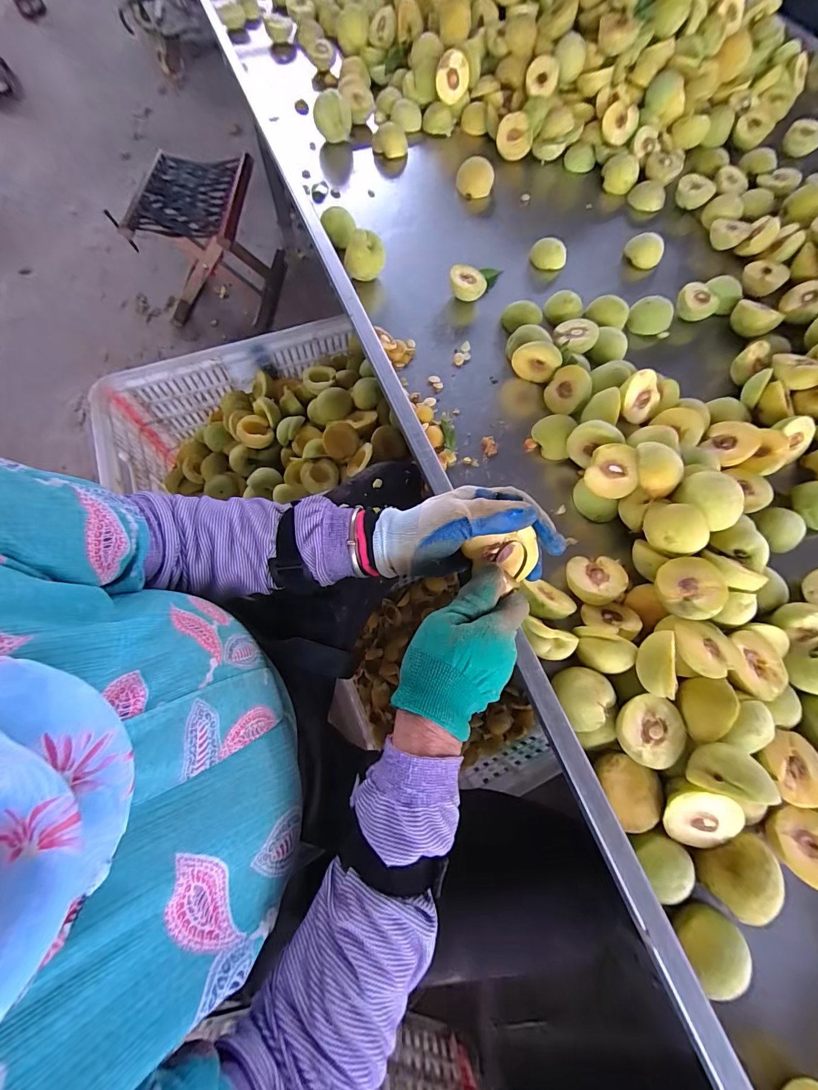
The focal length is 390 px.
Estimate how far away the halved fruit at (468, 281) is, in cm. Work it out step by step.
Endpoints: (467, 265), (467, 303)
True span: about 5.5 cm
Apparent span = 303 - 265 = 38 px
Distance from the camera = focal length * true span / apparent span = 390 * 5.5 / 38 = 56.4 cm
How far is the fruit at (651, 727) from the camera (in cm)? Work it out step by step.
Endpoints: (650, 694), (650, 769)
True span: about 6.9 cm
Apparent span = 769 - 694 = 75 px
Distance from the camera = focal length * true span / apparent span = 390 * 6.9 / 75 = 35.9 cm
